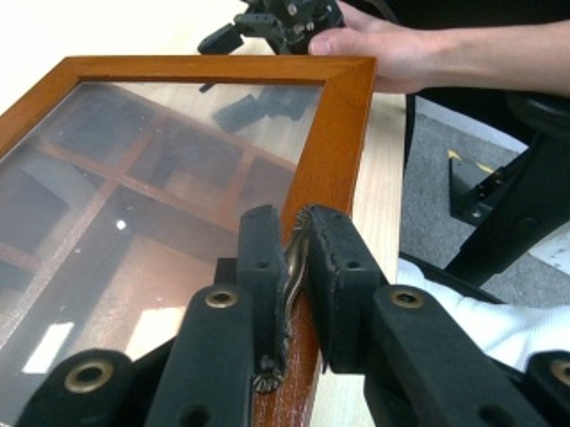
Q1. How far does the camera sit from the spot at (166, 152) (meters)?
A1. About 0.206 meters.

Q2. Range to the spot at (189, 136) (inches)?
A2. About 8.4 inches.

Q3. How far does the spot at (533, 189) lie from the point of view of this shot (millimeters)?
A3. About 441 millimeters.

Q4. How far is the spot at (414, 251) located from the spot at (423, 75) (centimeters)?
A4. About 102.8 centimeters.

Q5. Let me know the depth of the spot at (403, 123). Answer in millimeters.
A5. About 433 millimeters.

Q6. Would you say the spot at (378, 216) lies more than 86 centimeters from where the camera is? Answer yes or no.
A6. No.

